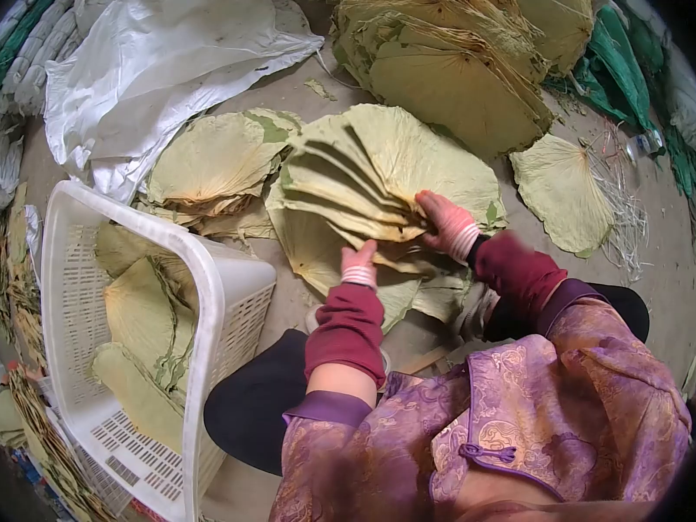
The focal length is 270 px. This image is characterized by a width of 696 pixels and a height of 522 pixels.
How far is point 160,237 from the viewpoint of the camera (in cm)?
27.8

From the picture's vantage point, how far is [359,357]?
1.087ft

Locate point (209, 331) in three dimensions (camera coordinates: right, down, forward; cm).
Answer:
(-16.2, 8.3, 27.7)

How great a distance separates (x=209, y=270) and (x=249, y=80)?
68.7 cm

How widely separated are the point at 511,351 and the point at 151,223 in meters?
0.437

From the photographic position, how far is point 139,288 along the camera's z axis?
1.676 ft

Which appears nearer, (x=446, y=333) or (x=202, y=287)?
(x=202, y=287)

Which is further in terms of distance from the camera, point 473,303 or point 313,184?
point 473,303

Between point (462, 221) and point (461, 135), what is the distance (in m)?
0.281

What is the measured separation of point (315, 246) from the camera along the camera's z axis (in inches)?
24.84

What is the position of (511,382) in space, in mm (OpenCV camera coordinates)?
(144, 105, 183)

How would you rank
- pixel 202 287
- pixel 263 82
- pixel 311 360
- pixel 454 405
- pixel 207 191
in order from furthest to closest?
pixel 263 82
pixel 207 191
pixel 311 360
pixel 202 287
pixel 454 405

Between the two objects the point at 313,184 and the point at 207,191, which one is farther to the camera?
the point at 207,191

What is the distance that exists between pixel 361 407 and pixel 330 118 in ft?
1.707

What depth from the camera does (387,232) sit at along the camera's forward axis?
50.4 centimetres

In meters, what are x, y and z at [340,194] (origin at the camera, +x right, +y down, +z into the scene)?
(-0.014, -0.128, 0.504)

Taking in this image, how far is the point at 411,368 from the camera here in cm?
63.9

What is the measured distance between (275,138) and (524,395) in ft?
2.157

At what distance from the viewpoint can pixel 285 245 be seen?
63.5 cm

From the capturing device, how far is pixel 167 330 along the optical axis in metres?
0.500

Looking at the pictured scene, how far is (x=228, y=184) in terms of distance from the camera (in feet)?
1.922

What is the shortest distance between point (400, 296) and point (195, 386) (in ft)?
1.456

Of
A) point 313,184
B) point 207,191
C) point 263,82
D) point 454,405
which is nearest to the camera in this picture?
point 454,405
